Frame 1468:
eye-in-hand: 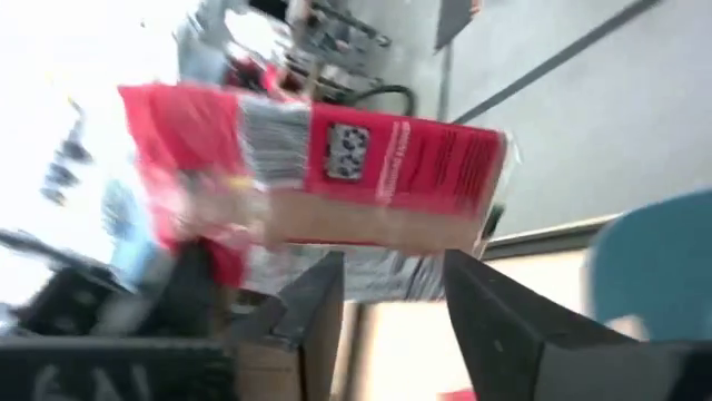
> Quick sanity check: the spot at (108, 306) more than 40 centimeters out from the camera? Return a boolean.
False
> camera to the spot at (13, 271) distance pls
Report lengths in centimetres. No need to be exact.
270
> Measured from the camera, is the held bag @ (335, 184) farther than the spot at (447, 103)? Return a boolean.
False
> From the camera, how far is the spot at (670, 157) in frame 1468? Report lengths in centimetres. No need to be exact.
105
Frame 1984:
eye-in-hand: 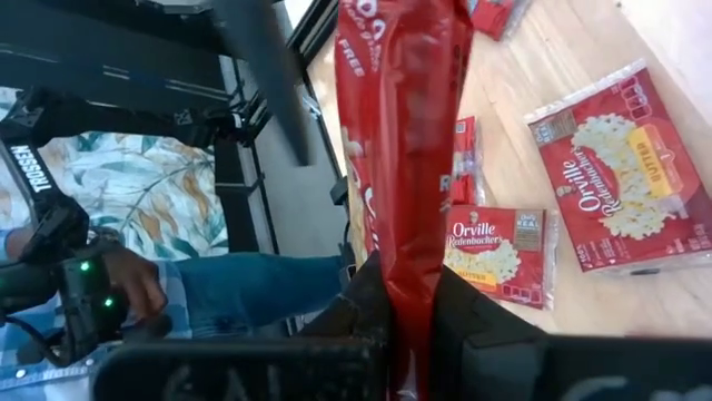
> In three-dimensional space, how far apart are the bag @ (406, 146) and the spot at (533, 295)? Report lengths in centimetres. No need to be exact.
38
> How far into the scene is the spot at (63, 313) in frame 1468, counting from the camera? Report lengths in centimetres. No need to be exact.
21
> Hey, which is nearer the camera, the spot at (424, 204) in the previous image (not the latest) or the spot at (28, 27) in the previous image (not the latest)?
spot at (424, 204) in the previous image (not the latest)
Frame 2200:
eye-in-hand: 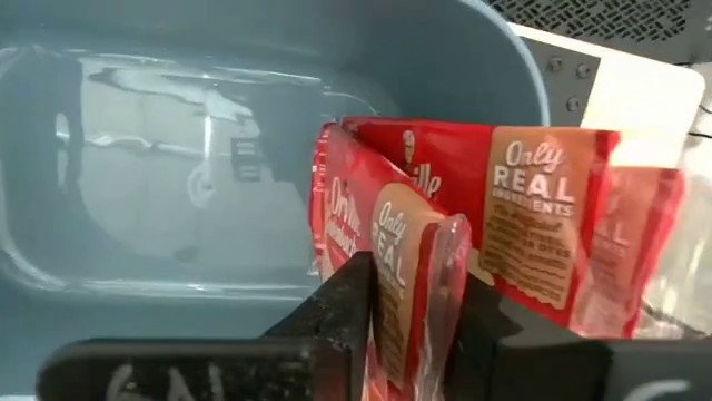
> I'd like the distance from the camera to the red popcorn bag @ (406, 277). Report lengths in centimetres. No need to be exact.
8
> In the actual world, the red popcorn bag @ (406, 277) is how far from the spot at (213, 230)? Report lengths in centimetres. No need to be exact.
18
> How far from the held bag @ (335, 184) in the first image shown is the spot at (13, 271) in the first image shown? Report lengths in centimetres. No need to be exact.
367
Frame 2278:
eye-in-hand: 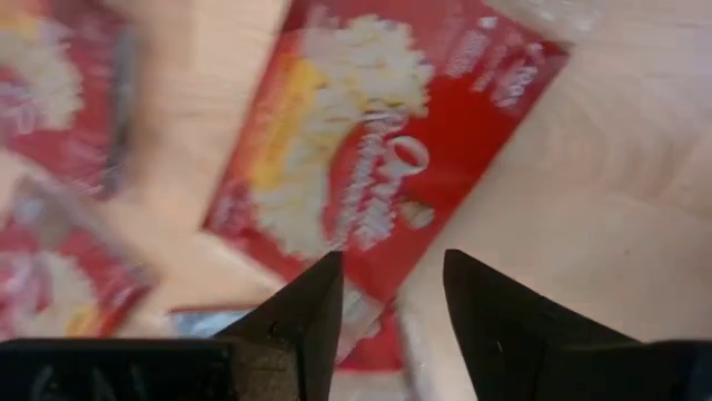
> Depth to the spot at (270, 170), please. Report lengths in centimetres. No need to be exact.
17
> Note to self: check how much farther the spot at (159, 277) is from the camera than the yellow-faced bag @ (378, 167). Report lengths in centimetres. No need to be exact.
8
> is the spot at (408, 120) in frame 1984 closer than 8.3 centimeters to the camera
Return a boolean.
True
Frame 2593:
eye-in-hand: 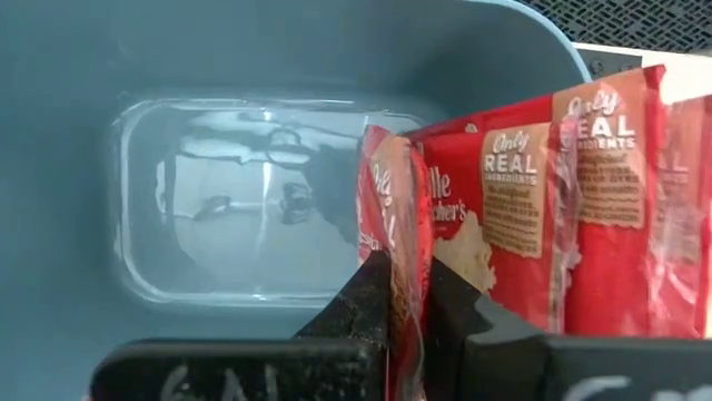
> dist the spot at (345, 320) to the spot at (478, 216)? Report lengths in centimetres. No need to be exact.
8
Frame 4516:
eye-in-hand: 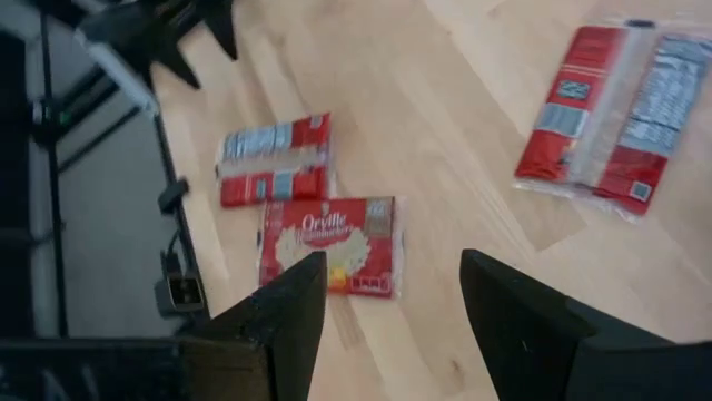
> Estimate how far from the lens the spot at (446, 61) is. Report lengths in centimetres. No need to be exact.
40
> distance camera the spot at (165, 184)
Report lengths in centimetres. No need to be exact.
54
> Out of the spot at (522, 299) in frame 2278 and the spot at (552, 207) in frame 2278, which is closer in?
spot at (522, 299) in frame 2278
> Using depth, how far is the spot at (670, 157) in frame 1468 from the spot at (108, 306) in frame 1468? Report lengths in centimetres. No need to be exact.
137
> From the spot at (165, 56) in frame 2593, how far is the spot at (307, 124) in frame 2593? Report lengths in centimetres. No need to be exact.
9
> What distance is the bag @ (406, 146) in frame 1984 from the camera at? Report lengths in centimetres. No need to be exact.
7
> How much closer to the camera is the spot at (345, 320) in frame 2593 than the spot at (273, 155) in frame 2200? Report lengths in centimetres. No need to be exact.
16
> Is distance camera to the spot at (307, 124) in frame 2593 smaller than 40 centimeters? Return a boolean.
True
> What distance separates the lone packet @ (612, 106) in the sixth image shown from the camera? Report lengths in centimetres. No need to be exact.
31
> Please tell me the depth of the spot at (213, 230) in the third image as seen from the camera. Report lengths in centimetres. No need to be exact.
23
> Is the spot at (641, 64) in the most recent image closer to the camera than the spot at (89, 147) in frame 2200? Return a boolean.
False
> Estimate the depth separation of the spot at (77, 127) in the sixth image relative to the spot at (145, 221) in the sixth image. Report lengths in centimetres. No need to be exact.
13
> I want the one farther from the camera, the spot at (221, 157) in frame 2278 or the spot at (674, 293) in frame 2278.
spot at (221, 157) in frame 2278
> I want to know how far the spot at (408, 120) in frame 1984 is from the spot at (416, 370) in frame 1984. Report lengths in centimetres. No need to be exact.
5
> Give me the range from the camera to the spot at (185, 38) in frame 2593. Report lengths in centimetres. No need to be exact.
18
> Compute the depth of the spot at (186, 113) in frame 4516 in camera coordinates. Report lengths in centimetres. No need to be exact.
55
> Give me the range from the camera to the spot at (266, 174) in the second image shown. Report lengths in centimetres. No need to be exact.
262
